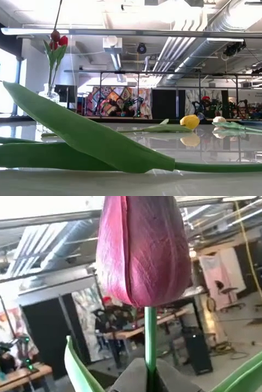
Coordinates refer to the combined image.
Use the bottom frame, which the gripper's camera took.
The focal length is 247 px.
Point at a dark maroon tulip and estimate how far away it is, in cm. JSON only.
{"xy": [141, 242], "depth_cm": 8.3}
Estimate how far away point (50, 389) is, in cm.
294.0
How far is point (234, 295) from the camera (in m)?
5.675
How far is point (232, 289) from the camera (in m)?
5.682
